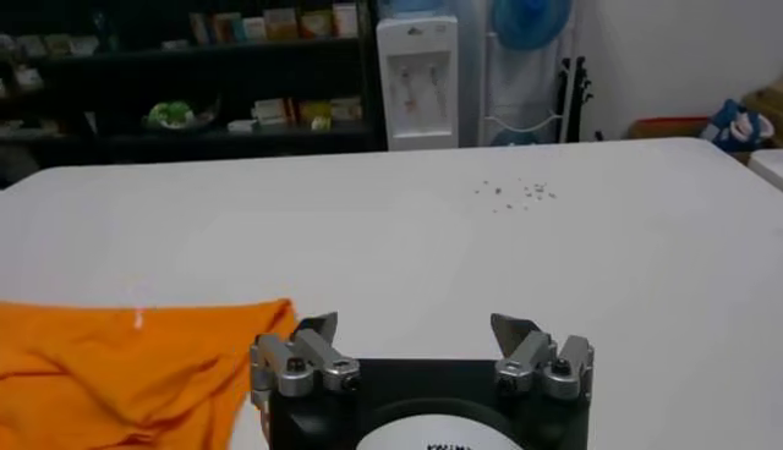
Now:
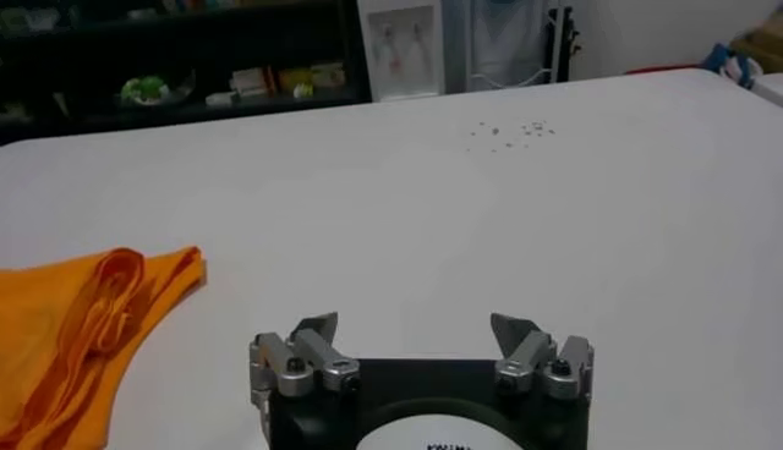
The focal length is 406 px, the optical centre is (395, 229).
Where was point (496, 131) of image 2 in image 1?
[498, 191]
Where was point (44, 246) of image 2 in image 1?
[67, 278]
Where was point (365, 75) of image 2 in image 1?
[381, 112]
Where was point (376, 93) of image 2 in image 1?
[391, 130]
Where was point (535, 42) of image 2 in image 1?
[548, 88]
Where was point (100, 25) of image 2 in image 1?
[136, 53]
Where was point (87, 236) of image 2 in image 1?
[107, 271]
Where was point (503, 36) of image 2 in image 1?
[517, 80]
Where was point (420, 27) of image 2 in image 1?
[436, 70]
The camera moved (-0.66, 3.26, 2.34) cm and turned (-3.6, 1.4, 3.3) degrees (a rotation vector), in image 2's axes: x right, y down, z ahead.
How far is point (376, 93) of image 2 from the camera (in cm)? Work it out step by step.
Same point in image 1: (391, 130)
Lens distortion: small
Without the rotation = (391, 130) rotated by (3.6, -1.4, -3.3) degrees = (374, 103)
Disparity in y = 103 - 93 = 10 px
Pixels from centre = 103 - 229 = -126 px
Depth = (focal length · move down - pixels from centre · move ahead) / disparity = (406 · 3.26 - (-126) · 2.34) / 10 = (1323.56 - (-294.84)) / 10 = 1618.4 / 10 = 161.8 cm
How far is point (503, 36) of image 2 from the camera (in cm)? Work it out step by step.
Same point in image 1: (517, 80)
Lens distortion: small
Without the rotation = (517, 80) rotated by (3.6, -1.4, -3.3) degrees = (500, 45)
Disparity in y = 45 - 36 = 9 px, too small to triangulate
Depth by eye ≈ 176.0 cm
